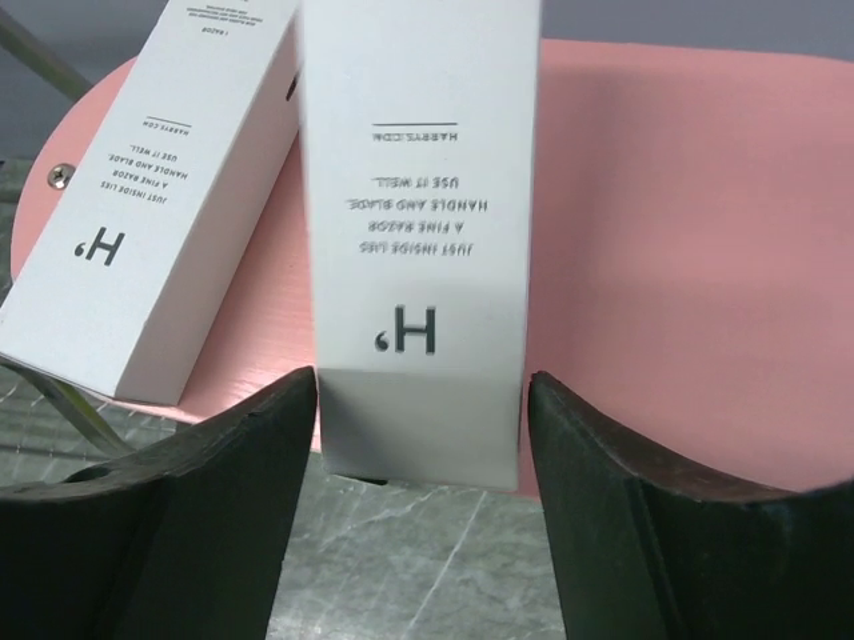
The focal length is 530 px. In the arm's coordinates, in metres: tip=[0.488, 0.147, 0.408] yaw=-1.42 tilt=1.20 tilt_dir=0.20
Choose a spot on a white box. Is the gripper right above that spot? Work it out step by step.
White box: at (114, 300)
Spot straight below the gripper: (418, 382)
Offset right in the image ≈ -0.100 m
Offset up in the image ≈ 0.028 m
Image right, in the arm's axes = (cos(yaw), sin(yaw)) = (cos(-1.42), sin(-1.42)) = (0.150, -0.989)
Image up, in the arm's axes = (-sin(yaw), cos(yaw)) = (0.989, 0.150)
Move = offset right × image right + offset up × image up = -0.100 × (0.150, -0.989) + 0.028 × (0.989, 0.150) = (0.013, 0.103) m
Goal = tip + move = (0.488, 0.147) + (0.013, 0.103) = (0.501, 0.250) m
Length of the move = √(0.013² + 0.103²) = 0.104 m
Lined up (within 0.02 m)? 0.104 ≥ 0.02, so no
